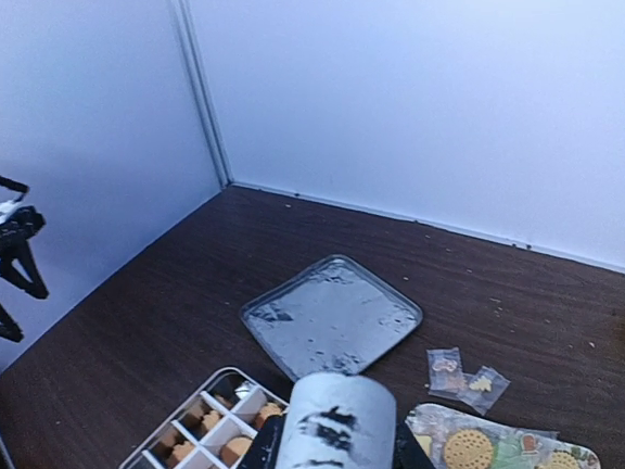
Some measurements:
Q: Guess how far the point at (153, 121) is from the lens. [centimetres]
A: 70.3cm
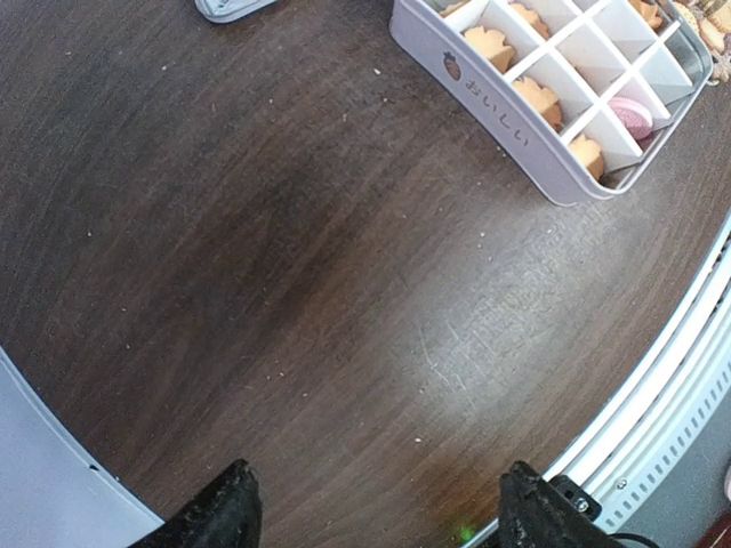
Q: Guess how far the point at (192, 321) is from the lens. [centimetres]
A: 23.2cm
